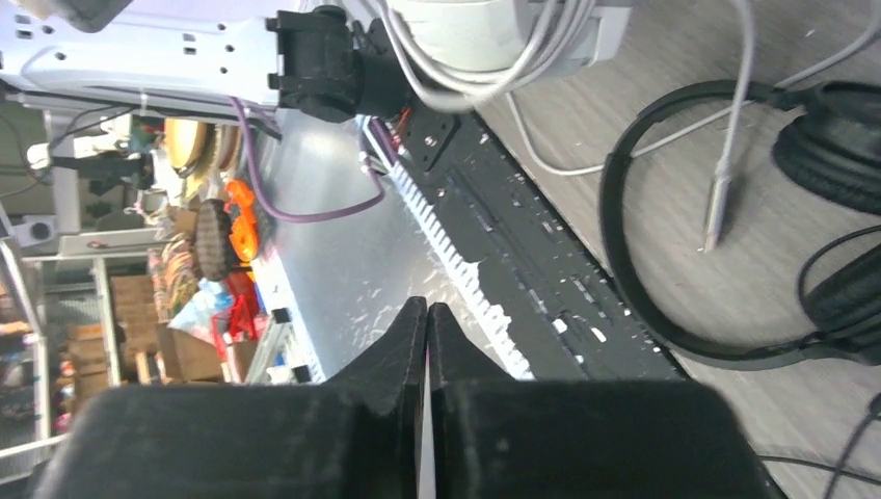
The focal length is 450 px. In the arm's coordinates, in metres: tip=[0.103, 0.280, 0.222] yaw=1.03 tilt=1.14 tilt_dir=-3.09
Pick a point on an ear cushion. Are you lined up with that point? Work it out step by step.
Ear cushion: pixel (843, 301)
Going straight down, the gripper lands at: (682, 279)
Error right in the image ≈ 0.085 m
Error up in the image ≈ -0.002 m
Image right, in the arm's axes = (cos(yaw), sin(yaw)) = (cos(1.03), sin(1.03)) = (0.515, 0.857)
Image up, in the arm's axes = (-sin(yaw), cos(yaw)) = (-0.857, 0.515)
Move = error right · image right + error up · image up = 0.085 · (0.515, 0.857) + (-0.002) · (-0.857, 0.515) = (0.045, 0.072) m
New position = tip + move = (0.103, 0.280) + (0.045, 0.072) = (0.148, 0.352) m
Distance to move = √(0.045² + 0.072²) = 0.085 m
Lined up (within 0.02 m)? 0.085 ≥ 0.02, so no
